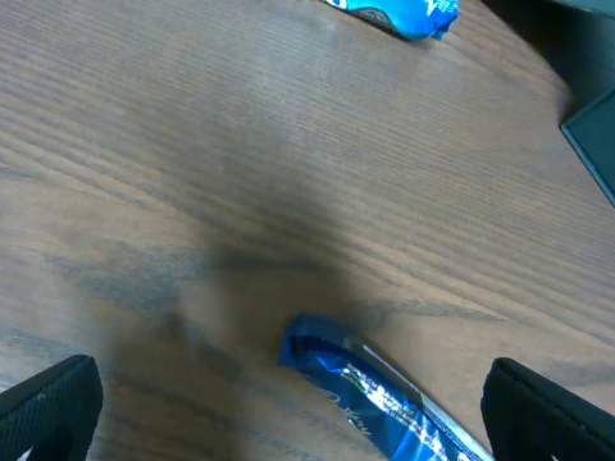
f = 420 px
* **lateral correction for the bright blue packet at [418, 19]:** Right.
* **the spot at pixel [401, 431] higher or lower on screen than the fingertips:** Lower.
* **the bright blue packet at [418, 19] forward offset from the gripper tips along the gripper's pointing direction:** 24 centimeters.
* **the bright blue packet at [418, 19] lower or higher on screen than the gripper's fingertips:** Higher.
